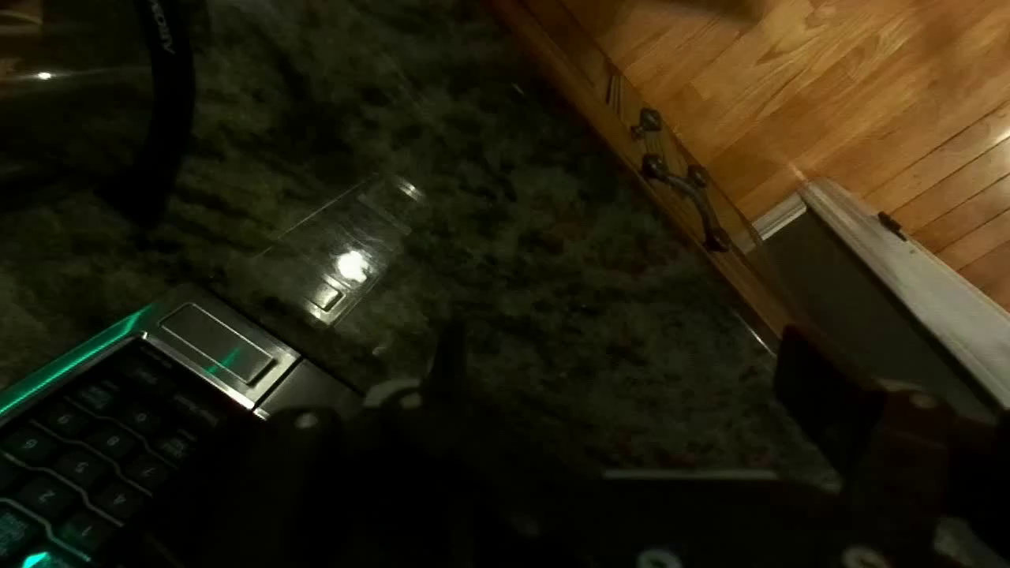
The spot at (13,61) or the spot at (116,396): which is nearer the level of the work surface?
spot at (13,61)

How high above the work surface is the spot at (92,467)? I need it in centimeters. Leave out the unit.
14.8

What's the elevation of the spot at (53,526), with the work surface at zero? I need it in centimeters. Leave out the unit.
17.6

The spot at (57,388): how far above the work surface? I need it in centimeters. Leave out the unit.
12.6

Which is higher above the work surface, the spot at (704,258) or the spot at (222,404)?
spot at (222,404)

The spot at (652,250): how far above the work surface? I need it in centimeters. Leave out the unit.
0.0

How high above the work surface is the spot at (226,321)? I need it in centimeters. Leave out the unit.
3.0

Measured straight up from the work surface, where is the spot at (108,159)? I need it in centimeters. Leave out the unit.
3.6

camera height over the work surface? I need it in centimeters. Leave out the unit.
31.2

